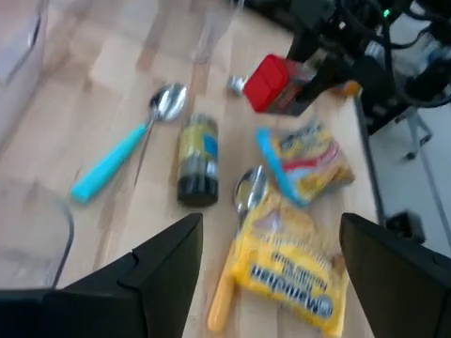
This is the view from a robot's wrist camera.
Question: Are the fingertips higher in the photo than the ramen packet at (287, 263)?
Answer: yes

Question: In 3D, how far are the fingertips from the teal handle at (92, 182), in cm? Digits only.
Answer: 23.9

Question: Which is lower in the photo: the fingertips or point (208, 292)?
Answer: point (208, 292)

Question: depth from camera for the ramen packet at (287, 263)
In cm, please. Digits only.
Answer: 31.7

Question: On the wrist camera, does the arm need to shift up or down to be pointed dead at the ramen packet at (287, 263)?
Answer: down

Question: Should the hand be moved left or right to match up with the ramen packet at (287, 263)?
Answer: right

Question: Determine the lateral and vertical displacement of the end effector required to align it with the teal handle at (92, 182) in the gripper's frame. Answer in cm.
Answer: 15.8 to the left, then 5.3 down

